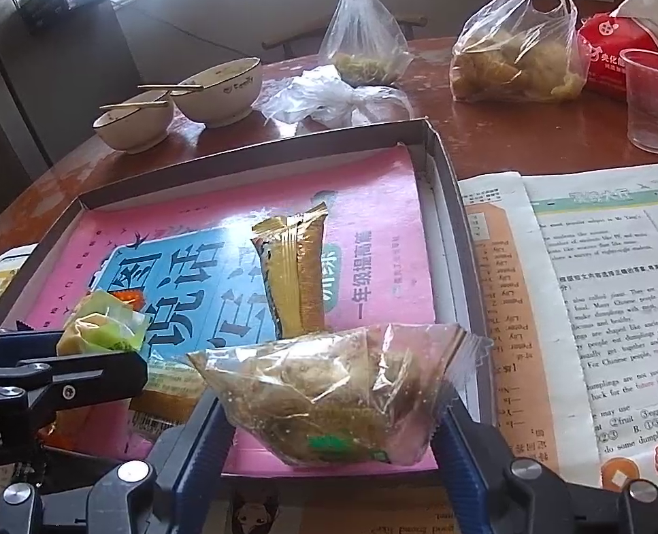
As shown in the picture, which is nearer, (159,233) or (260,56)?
(159,233)

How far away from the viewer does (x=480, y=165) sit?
285 mm

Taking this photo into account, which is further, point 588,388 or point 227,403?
point 588,388

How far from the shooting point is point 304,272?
16.6 centimetres

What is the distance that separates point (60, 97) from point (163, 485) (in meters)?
1.15

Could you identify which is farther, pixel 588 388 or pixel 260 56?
pixel 260 56

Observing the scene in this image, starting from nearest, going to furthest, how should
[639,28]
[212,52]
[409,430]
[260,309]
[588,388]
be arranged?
[409,430]
[588,388]
[260,309]
[639,28]
[212,52]

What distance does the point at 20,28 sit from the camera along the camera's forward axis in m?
0.68

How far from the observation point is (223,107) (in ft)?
1.45

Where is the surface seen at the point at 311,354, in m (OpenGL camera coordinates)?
(-0.004, -0.022, -0.103)

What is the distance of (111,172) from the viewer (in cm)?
46.7

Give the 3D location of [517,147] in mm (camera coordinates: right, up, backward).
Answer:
(147, 95, -294)

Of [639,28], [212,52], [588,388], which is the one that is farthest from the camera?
[212,52]

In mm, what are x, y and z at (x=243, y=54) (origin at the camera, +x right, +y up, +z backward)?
(-276, 690, -1214)

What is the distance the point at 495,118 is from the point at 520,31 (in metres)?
0.10

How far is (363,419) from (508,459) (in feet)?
0.11

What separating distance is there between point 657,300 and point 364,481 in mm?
172

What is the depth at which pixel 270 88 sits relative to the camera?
0.55 metres

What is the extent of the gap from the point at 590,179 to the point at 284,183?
216 millimetres

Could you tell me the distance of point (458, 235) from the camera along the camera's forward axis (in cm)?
18.6

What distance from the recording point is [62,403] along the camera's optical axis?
116 millimetres

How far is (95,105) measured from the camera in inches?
39.68
